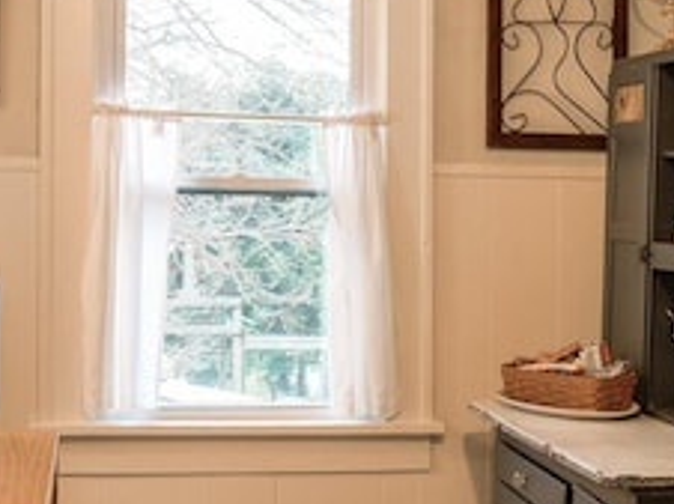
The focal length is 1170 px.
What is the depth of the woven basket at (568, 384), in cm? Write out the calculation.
Endpoints: (500, 382), (636, 390)
True size: about 35.5 cm
Size in pixels = sqrt((636 - 500)^2 + (390 - 382)^2) = 136 px
Distance from the camera = focal length * true size / size in pixels = 1170 * 35.5 / 136 = 305.4 cm
